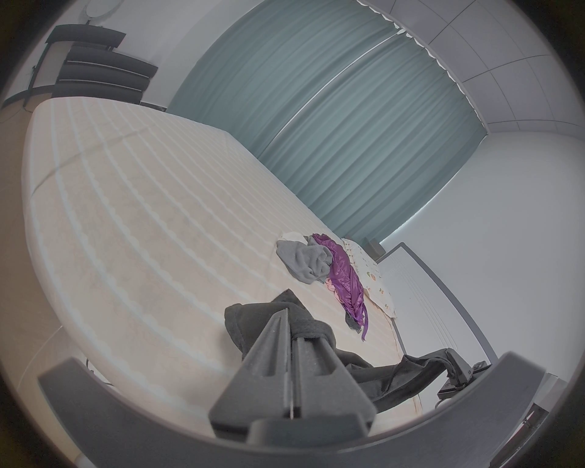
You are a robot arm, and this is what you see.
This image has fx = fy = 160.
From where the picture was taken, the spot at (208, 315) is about 23 centimeters away.
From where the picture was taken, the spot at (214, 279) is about 29 centimeters away.
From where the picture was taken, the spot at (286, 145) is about 151 centimeters away.
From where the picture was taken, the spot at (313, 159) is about 153 centimeters away.
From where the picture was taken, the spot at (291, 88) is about 127 centimeters away.
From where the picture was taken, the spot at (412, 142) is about 127 centimeters away.
